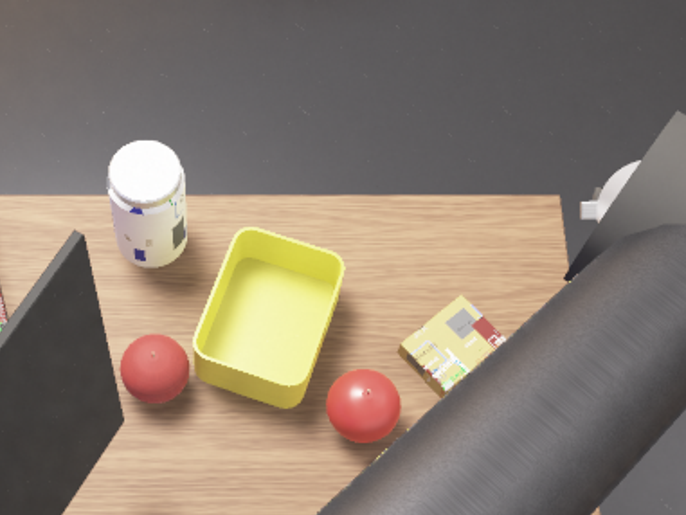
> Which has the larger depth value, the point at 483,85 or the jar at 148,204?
the point at 483,85
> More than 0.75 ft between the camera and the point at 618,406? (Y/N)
Y
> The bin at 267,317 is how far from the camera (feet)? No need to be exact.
4 ft
